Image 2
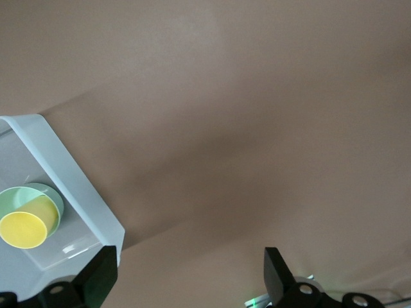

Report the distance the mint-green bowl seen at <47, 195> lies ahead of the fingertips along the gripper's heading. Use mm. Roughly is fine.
317

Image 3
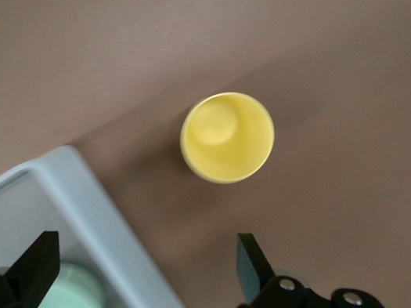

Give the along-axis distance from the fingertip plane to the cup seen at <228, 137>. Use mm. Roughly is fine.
177

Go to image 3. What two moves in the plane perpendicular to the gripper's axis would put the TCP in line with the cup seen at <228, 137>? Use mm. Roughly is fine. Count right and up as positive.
76, 31

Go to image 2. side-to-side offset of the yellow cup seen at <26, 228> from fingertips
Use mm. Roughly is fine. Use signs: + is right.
-307

